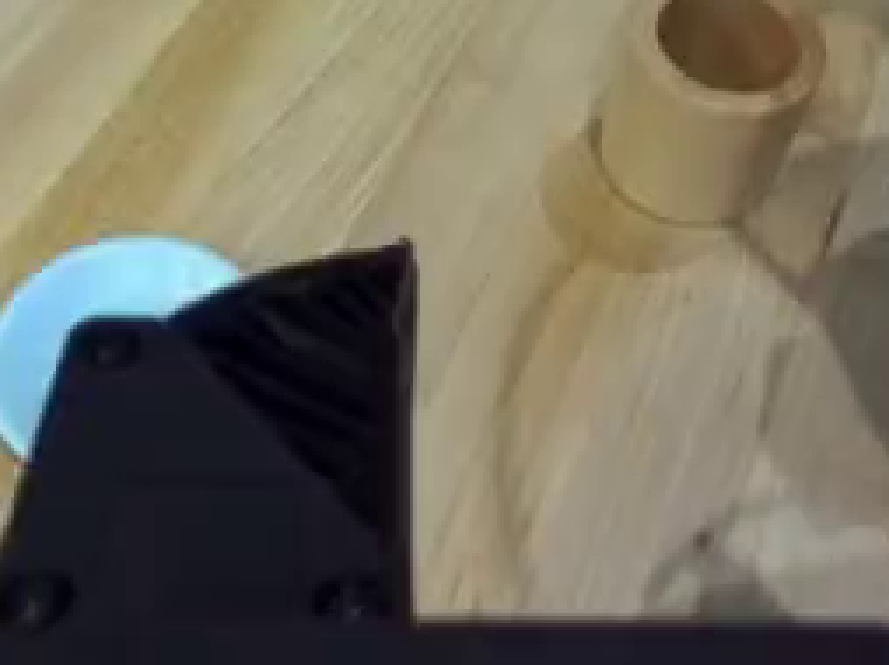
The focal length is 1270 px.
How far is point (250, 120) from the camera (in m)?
0.425
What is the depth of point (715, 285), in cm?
39.7
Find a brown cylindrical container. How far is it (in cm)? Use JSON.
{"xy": [701, 106], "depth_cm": 36.7}
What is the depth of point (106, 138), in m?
0.417
